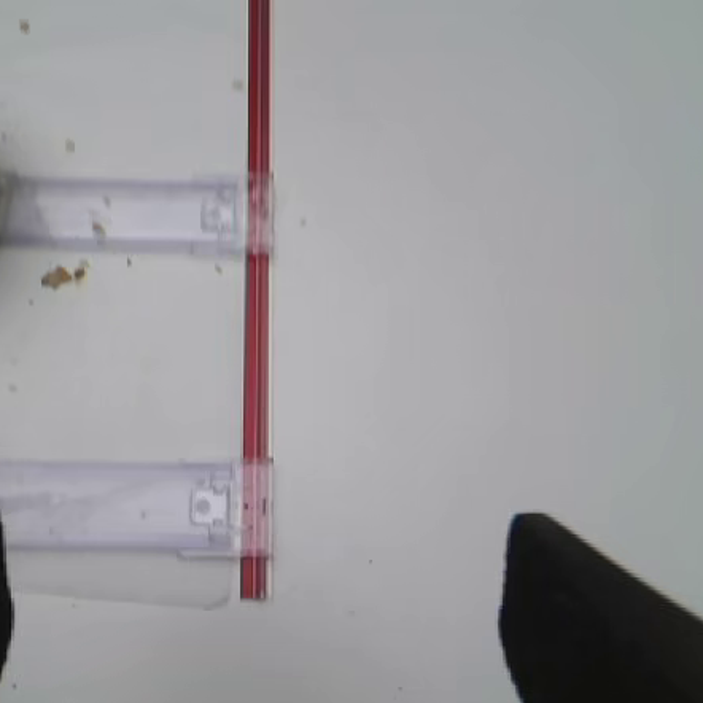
1. how far till the fingertips are even with the red strip
[1] 453 mm
[2] 1755 mm
[3] 230 mm
[4] 891 mm
3
2. For alignment with the red strip, what lateral step should the arm take?
right by 2 mm
